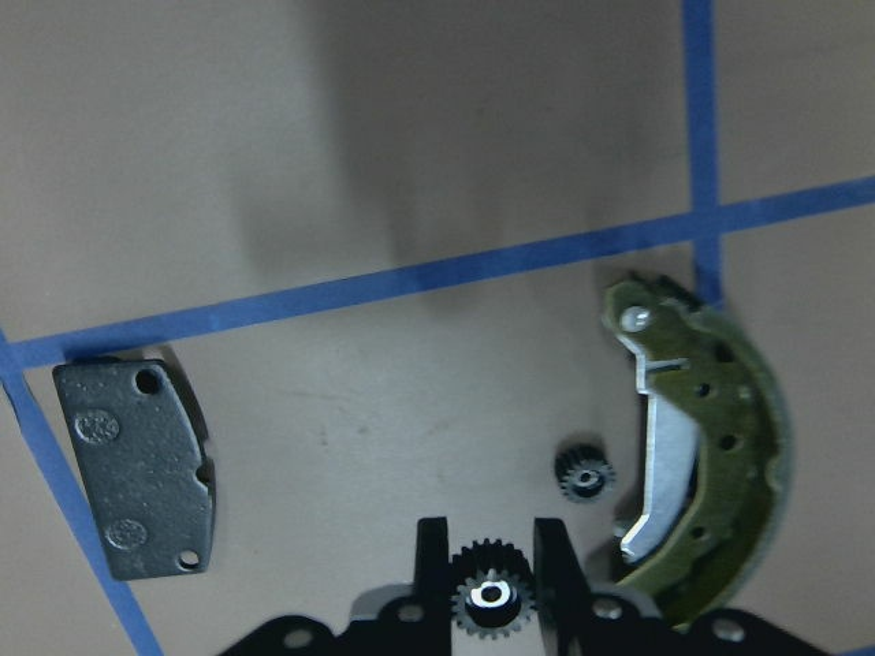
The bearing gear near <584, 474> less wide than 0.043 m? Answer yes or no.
Yes
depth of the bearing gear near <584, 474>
Depth: 224 mm.
